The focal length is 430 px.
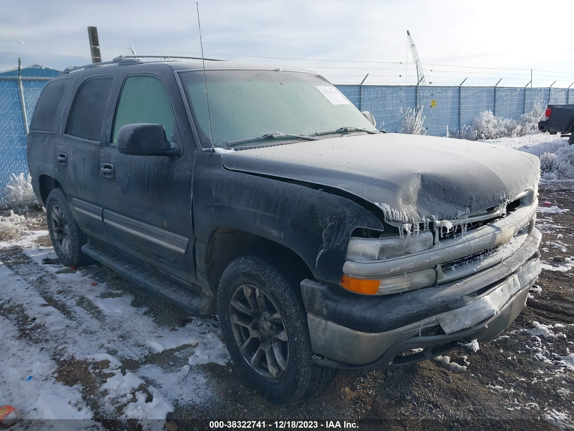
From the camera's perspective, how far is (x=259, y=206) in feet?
7.70

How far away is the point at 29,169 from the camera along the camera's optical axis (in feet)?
17.0

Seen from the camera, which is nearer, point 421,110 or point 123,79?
point 123,79

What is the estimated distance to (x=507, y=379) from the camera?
104 inches

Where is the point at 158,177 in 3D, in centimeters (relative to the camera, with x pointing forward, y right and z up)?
(305, -92, 27)

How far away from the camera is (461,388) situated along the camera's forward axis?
2600 mm

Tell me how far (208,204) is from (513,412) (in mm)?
2120

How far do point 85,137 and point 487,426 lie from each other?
3933mm

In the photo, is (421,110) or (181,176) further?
(421,110)

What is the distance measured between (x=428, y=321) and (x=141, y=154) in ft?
6.67

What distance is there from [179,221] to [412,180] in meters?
1.59

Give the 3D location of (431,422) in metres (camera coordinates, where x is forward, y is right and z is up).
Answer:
(2.34, 0.79, -1.13)

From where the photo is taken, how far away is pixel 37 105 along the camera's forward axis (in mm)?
5102

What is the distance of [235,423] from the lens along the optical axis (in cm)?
242

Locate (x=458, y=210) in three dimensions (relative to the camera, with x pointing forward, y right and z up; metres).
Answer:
(2.11, 0.85, 0.03)

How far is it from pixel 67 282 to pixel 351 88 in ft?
41.2

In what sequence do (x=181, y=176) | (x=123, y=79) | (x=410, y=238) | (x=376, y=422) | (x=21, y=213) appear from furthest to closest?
1. (x=21, y=213)
2. (x=123, y=79)
3. (x=181, y=176)
4. (x=376, y=422)
5. (x=410, y=238)

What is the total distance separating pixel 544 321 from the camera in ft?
10.7

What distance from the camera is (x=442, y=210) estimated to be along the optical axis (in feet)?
6.80

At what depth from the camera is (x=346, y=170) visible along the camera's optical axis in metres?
2.21

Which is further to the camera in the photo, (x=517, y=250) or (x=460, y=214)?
(x=517, y=250)

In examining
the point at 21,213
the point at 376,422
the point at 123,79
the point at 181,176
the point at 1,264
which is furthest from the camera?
the point at 21,213

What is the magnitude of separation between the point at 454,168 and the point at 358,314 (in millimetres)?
945
